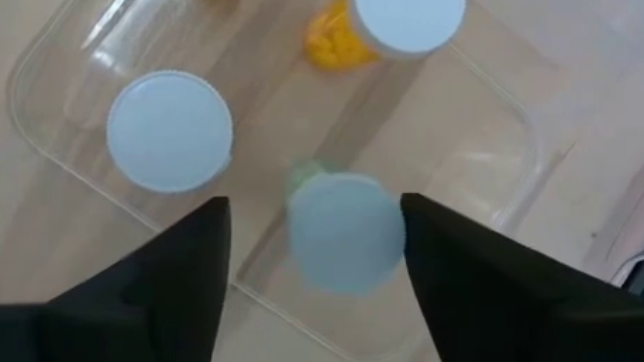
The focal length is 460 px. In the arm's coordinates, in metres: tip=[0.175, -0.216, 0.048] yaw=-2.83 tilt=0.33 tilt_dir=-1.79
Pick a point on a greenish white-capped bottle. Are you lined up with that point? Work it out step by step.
Greenish white-capped bottle: pixel (344, 228)
Spot straight below the gripper: (312, 215)
Offset right in the image ≈ 0.006 m
Offset up in the image ≈ -0.002 m
Image right, in the arm's axes = (cos(yaw), sin(yaw)) = (cos(-2.83), sin(-2.83)) = (-0.952, -0.307)
Image up, in the arm's axes = (-sin(yaw), cos(yaw)) = (0.307, -0.952)
Move = offset right × image right + offset up × image up = 0.006 × (-0.952, -0.307) + (-0.002) × (0.307, -0.952) = (-0.006, 0.000) m
Target = tip + move = (0.175, -0.216) + (-0.006, 0.000) = (0.169, -0.216) m
Length of the move = √((-0.006)² + 0.000²) = 0.006 m
Lined up (within 0.02 m)? 0.006 < 0.02, so yes
